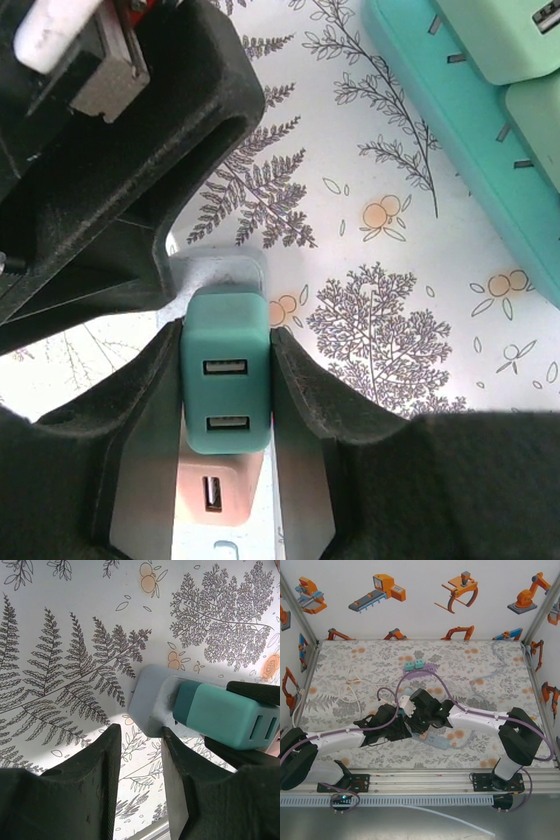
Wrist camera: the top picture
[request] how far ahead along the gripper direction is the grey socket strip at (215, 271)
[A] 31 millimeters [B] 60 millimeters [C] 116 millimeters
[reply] A
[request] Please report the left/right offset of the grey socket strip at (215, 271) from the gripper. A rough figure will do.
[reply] 6 millimeters to the left
